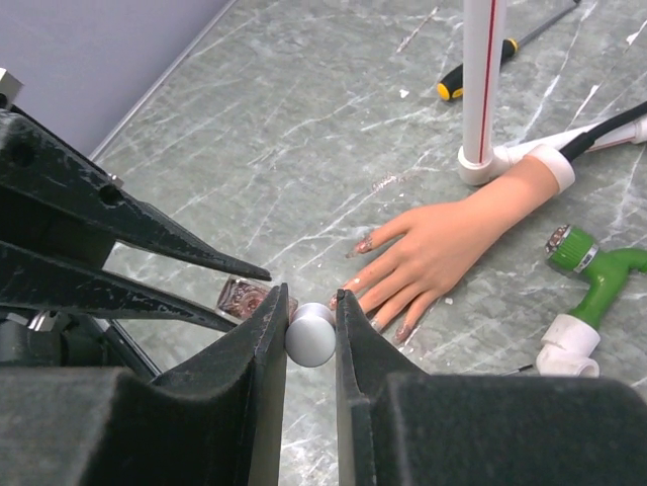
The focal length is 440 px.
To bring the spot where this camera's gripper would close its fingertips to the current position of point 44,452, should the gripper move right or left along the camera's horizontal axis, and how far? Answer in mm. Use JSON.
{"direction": "left", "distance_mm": 16}

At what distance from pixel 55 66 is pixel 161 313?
0.567 metres

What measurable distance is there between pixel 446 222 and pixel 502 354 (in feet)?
0.439

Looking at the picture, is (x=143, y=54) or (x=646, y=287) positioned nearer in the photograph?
(x=646, y=287)

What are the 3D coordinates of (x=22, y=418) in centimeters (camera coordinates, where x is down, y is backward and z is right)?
(1.3, -3.2, -2.2)

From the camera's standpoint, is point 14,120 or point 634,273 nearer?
point 14,120

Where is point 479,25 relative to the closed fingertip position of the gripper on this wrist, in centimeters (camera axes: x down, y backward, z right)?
(-15.2, -11.7, 10.0)

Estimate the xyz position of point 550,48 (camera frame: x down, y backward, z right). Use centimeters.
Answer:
(-22.5, -49.7, 26.2)

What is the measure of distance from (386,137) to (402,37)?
0.148 metres

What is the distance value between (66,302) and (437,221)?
330 mm

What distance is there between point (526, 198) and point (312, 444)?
0.308 meters

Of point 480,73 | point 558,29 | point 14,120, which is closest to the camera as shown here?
point 14,120

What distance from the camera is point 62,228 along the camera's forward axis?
17.6 centimetres

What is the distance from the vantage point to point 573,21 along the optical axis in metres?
0.500

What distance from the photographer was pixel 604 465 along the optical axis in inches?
1.13

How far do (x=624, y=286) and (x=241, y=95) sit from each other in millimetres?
504

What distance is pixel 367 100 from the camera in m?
0.544

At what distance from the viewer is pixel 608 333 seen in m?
0.386

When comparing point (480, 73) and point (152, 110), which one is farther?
point (152, 110)

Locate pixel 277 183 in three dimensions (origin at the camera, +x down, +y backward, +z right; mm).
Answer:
(-72, -539, -56)

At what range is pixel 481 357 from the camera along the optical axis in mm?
409

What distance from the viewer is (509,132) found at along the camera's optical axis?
1.566ft

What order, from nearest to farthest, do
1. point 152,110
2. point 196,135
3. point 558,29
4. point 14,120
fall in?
point 14,120 < point 558,29 < point 196,135 < point 152,110

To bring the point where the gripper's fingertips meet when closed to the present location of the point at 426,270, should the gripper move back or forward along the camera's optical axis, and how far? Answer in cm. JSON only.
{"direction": "forward", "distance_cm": 26.6}

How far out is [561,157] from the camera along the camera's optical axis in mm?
388

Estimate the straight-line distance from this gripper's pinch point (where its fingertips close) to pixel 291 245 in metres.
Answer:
0.358

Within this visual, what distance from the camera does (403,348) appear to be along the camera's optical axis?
43.2cm
